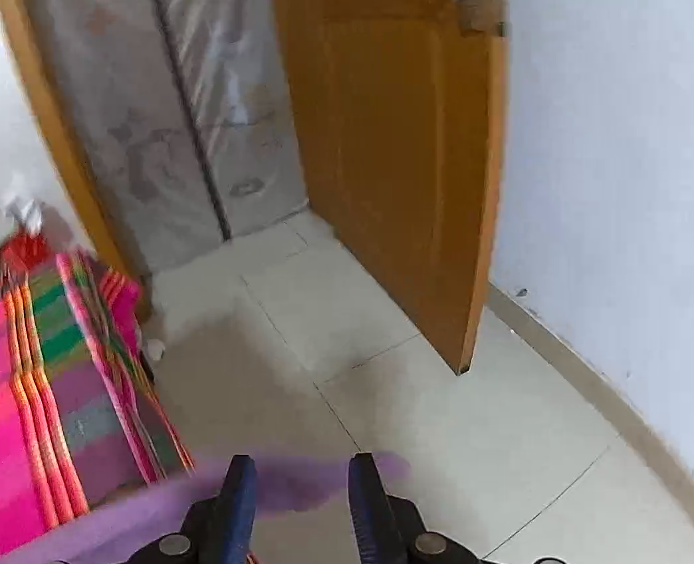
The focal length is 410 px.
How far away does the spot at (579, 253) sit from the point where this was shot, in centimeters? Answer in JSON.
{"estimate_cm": 84.8}
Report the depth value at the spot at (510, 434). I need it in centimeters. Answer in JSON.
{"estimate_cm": 87.7}
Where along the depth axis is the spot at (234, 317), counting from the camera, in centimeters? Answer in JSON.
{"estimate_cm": 127.5}
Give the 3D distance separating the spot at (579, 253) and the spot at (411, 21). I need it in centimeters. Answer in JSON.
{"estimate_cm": 61.5}
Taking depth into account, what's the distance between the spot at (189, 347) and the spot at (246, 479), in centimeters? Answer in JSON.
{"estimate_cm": 118.7}
